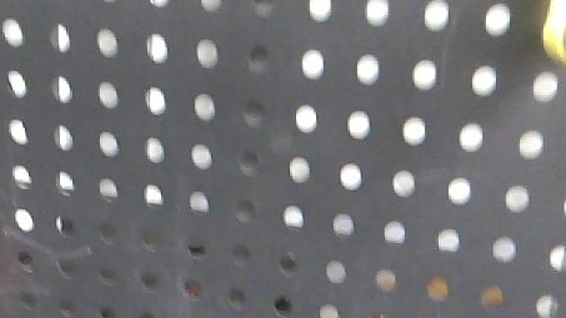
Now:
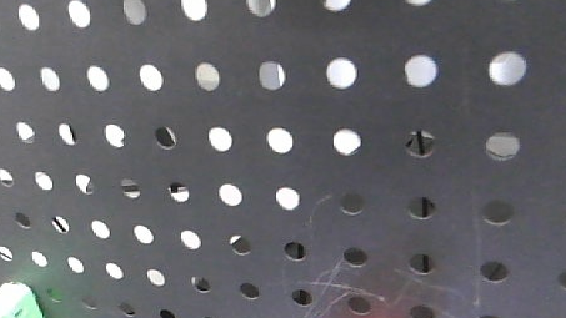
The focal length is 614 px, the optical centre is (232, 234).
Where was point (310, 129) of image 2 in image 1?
out of view
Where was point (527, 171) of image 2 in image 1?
[42, 111]
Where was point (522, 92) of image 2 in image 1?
[31, 56]
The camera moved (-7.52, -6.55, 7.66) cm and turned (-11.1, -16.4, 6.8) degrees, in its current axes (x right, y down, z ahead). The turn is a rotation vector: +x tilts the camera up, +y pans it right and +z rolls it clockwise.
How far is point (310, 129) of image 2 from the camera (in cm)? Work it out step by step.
Match in image 1: out of view, so can't triangulate
Depth by eye: about 14.7 cm
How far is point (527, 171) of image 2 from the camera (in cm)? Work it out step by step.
Match in image 1: (42, 111)
Lens distortion: small
Corrected for the turn = (42, 111) rotated by (11.1, 16.4, -6.8) degrees = (198, 4)
Shift in x = 198 - 527 = -329 px
Pixels from centre = 198 - 232 = -34 px
Depth = (focal length * move right - pixels from centre * move ahead) / shift = (614 * (-7.52) - (-34) * 7.66) / (-329) = (-4617.28 - (-260.44)) / (-329) = -4356.84 / (-329) = 13.2 cm
